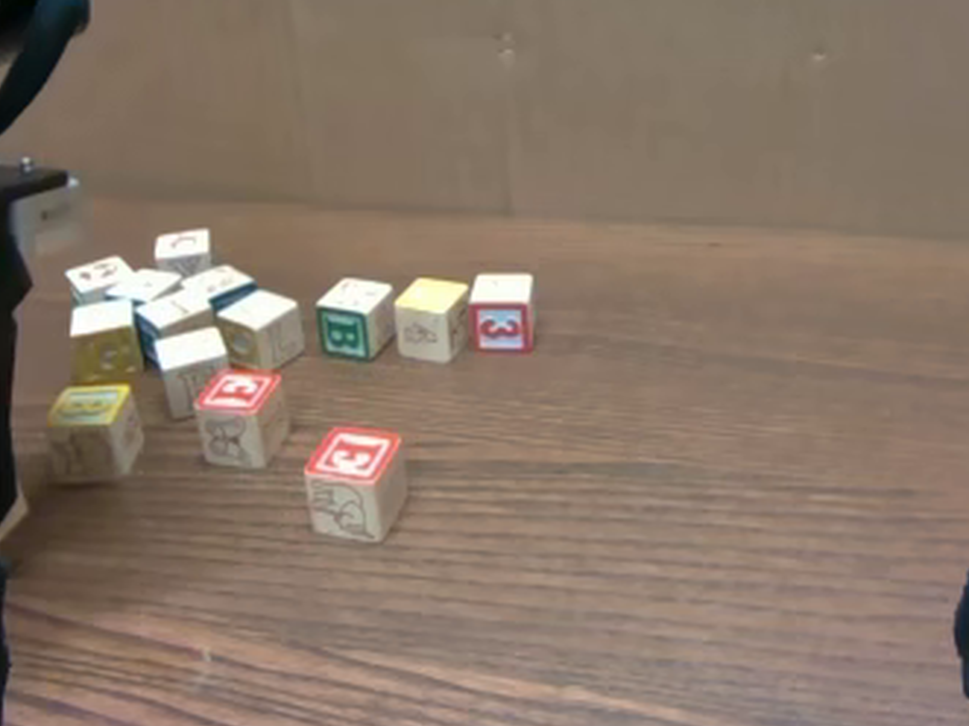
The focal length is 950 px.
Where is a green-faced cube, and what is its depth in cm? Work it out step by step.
Position in the image: (355, 305)
Opposite edges: (355, 279), (355, 358)
Size in pixels = 358 - 279 = 79 px
Physical size ≈ 4.1 cm
Depth = focal length × physical size / size in pixels = 950 × 4.1 / 79 = 49.3 cm
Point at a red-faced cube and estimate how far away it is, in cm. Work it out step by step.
Position in the image: (504, 291)
Opposite edges: (502, 276), (502, 349)
Size in pixels = 349 - 276 = 73 px
Physical size ≈ 3.8 cm
Depth = focal length × physical size / size in pixels = 950 × 3.8 / 73 = 49.5 cm
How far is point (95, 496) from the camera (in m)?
0.405
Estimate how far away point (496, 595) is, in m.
0.344
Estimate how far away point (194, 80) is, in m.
0.675
